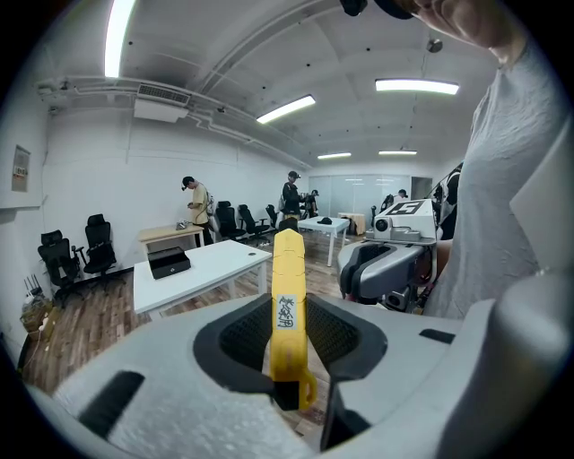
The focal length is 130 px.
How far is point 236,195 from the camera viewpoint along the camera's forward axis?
363.6 cm

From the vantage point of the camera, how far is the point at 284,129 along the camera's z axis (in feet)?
13.46

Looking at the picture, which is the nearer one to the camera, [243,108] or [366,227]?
[243,108]

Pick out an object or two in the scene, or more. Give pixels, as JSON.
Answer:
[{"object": "yellow utility knife", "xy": [287, 295]}]

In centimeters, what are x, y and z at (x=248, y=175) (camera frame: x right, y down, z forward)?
(-114.6, -161.1, 387.5)

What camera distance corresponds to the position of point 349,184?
5507 millimetres

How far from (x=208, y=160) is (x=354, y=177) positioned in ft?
17.98

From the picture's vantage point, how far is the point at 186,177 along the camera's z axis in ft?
6.64

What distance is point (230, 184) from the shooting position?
3.40 meters

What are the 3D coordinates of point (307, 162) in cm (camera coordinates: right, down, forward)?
(97.4, -314.0, 606.8)

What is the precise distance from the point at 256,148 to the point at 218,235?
9.632 ft

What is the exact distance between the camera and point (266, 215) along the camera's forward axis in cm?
478.8

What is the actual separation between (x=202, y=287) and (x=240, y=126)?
398.7 cm

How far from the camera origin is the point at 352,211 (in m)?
5.59

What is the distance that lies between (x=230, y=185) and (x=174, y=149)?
1.64 meters

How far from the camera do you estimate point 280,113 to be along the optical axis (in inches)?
80.55

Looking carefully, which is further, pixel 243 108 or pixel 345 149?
pixel 345 149
